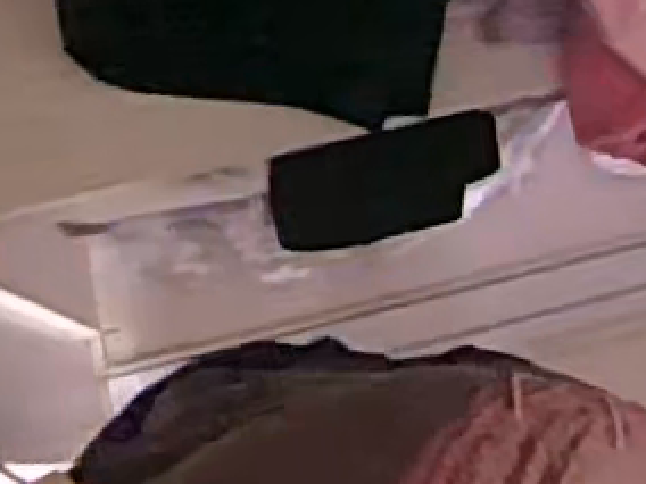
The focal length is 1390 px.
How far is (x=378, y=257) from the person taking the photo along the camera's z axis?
1.301m

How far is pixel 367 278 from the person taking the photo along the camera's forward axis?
1306mm

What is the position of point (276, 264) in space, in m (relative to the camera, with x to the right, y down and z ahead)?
(-0.039, 0.019, 1.182)

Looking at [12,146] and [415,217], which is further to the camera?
[415,217]

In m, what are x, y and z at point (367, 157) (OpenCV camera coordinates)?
(0.030, -0.057, 0.945)

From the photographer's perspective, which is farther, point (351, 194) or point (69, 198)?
point (351, 194)

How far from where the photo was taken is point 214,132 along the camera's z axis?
875 millimetres

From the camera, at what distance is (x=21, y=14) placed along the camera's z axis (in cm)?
81.2

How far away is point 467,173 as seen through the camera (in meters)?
0.970

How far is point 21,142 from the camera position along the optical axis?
0.823 m

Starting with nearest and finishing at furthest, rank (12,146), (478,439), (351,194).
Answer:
(478,439) < (12,146) < (351,194)

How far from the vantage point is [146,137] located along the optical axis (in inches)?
33.77

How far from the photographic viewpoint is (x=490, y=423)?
283 millimetres

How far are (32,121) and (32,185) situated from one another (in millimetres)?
38

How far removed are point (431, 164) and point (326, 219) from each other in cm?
8.1

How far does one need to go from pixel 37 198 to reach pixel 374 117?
8.68 inches

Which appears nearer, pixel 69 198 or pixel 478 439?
pixel 478 439

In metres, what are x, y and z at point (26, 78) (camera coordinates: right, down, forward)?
(-0.174, -0.096, 0.818)

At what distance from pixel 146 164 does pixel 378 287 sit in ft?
1.579

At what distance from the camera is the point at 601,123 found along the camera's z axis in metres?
0.754

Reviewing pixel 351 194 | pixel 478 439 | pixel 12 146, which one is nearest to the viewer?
pixel 478 439
